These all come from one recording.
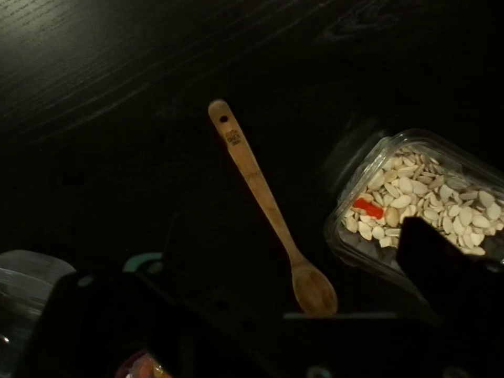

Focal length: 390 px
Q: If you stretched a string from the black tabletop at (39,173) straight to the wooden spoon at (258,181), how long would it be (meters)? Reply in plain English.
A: They're about 0.247 m apart.
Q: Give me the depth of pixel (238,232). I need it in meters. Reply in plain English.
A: Roughly 0.451 m.
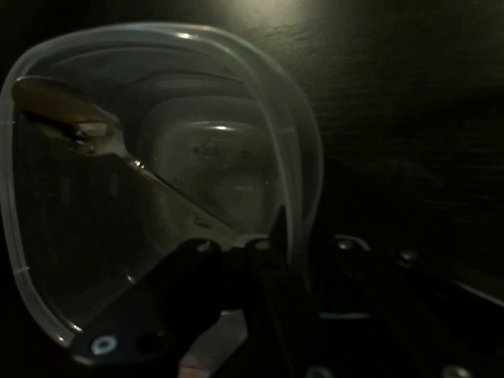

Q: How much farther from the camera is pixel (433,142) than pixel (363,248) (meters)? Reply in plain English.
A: Approximately 0.090 m.
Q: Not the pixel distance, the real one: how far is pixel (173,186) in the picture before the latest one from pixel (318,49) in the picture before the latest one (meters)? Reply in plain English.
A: Somewhere around 0.206 m.
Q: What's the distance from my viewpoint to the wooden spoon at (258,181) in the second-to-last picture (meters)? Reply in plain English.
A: Estimated at 0.419 m.
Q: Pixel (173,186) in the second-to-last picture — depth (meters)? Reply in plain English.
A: 0.428 m, roughly.
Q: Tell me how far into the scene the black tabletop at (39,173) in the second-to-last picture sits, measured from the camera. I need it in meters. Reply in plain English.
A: Depth: 0.421 m.
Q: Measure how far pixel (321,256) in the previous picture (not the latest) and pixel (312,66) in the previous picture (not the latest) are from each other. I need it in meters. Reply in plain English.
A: About 0.218 m.
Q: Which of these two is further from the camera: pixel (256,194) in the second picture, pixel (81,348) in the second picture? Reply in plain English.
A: Pixel (256,194) in the second picture, by depth.
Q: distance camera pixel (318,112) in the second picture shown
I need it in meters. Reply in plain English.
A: Somewhere near 0.248 m.
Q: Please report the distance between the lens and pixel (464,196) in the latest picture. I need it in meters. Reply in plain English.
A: Its depth is about 0.217 m.
